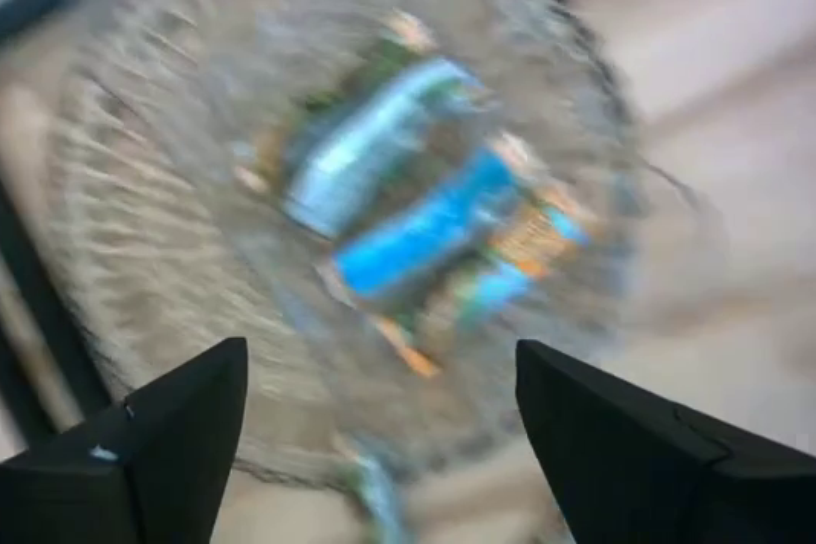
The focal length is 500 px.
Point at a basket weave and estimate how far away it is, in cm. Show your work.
Position in the image: (181, 278)
Opposite edges: (55, 239), (628, 239)
Size in pixels = 628 - 55 = 573 px
True size ~ 37.7 cm
Distance from the camera = focal length * true size / size in pixels = 500 * 37.7 / 573 = 32.9 cm
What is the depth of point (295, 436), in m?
0.339
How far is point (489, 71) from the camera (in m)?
0.290
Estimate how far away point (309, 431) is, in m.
0.337
